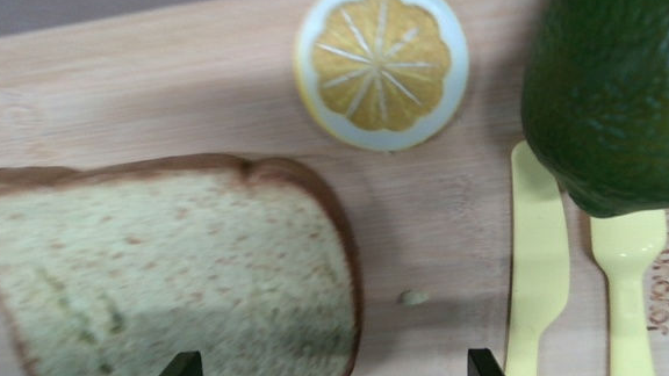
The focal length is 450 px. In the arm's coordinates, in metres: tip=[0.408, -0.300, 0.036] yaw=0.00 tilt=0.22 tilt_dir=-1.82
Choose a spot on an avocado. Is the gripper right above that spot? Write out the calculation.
Avocado: pixel (642, 51)
Where the gripper would land: (339, 339)
Error right in the image ≈ 0.072 m
Error up in the image ≈ 0.107 m
Image right, in the arm's axes = (cos(yaw), sin(yaw)) = (cos(0.00), sin(0.00)) = (1.000, 0.000)
Image up, in the arm's axes = (-sin(yaw), cos(yaw)) = (0.000, 1.000)
Move = error right × image right + error up × image up = 0.072 × (1.000, 0.000) + 0.107 × (0.000, 1.000) = (0.072, 0.107) m
Goal = tip + move = (0.408, -0.300) + (0.072, 0.107) = (0.480, -0.193) m
Distance to move = √(0.072² + 0.107²) = 0.129 m
Lined up (within 0.02 m)? 0.129 ≥ 0.02, so no
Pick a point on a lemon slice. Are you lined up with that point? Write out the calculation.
Lemon slice: pixel (381, 58)
Where the gripper would land: (339, 339)
Error right in the image ≈ 0.016 m
Error up in the image ≈ 0.104 m
Image right, in the arm's axes = (cos(yaw), sin(yaw)) = (cos(0.00), sin(0.00)) = (1.000, 0.000)
Image up, in the arm's axes = (-sin(yaw), cos(yaw)) = (0.000, 1.000)
Move = error right × image right + error up × image up = 0.016 × (1.000, 0.000) + 0.104 × (0.000, 1.000) = (0.016, 0.104) m
Goal = tip + move = (0.408, -0.300) + (0.016, 0.104) = (0.424, -0.196) m
Distance to move = √(0.016² + 0.104²) = 0.105 m
Lined up (within 0.02 m)? 0.105 ≥ 0.02, so no
